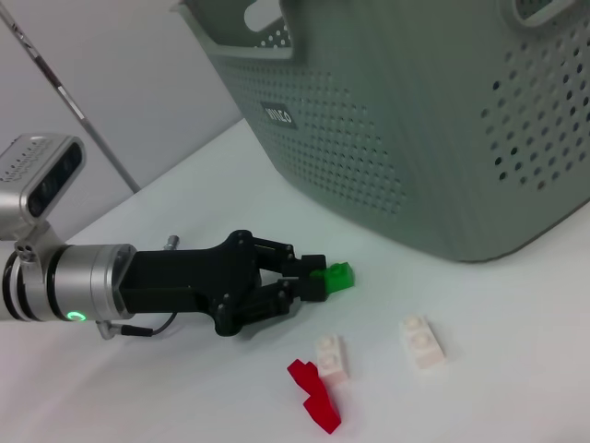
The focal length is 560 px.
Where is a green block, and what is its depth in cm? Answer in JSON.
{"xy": [334, 277], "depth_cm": 39.5}
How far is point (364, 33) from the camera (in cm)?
27.0
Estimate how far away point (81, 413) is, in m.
0.432
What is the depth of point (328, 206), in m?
0.473
